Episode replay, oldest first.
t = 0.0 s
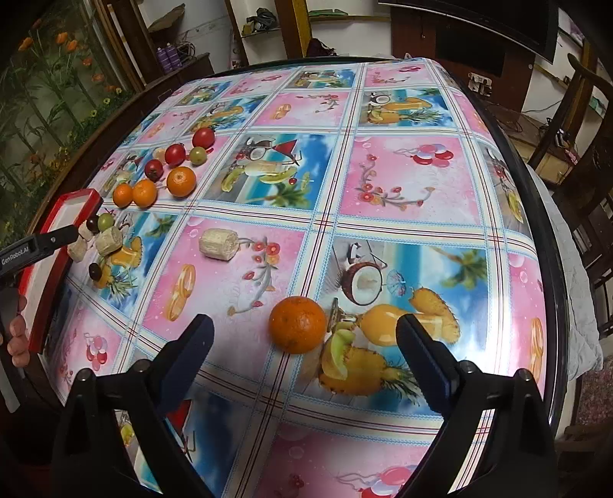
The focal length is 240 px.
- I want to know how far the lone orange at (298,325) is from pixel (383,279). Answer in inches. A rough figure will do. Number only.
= 3
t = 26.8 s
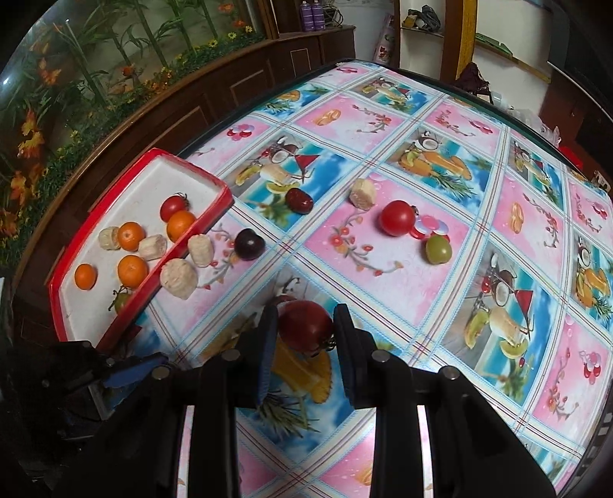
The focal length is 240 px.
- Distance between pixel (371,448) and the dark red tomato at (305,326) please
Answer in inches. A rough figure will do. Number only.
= 5
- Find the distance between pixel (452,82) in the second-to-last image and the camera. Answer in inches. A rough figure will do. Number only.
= 10
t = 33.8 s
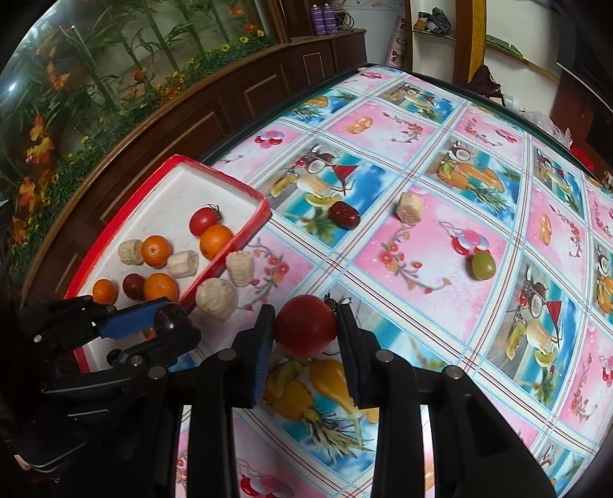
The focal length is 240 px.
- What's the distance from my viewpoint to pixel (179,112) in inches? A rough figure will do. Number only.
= 28
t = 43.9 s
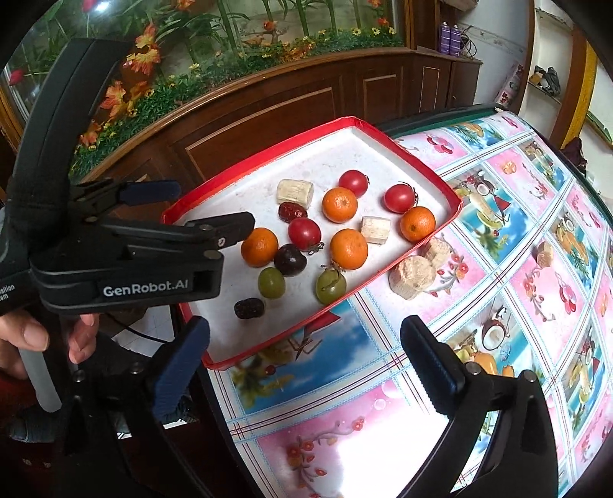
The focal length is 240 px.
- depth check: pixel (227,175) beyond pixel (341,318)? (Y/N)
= Y.
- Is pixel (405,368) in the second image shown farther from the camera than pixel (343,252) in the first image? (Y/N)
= N.
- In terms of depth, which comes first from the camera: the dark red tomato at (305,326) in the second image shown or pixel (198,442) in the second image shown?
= pixel (198,442) in the second image shown
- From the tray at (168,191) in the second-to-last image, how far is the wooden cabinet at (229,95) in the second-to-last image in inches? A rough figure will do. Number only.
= 33
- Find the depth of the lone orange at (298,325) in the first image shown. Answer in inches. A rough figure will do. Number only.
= 5
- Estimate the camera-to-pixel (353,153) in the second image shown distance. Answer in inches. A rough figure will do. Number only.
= 10
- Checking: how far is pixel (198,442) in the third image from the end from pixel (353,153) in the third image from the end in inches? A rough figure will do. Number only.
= 11
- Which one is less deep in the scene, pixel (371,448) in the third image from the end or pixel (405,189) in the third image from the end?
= pixel (371,448) in the third image from the end
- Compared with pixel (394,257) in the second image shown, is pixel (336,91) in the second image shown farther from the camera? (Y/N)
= Y.
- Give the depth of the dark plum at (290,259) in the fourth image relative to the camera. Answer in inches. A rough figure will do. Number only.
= 8
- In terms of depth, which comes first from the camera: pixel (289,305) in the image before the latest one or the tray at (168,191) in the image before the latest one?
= pixel (289,305) in the image before the latest one
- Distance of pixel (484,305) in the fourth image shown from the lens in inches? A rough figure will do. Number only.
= 7
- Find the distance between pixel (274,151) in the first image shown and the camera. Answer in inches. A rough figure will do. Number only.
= 10
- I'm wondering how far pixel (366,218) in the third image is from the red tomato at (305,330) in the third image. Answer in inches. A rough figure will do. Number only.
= 6
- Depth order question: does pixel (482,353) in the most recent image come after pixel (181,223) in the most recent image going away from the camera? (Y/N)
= N.
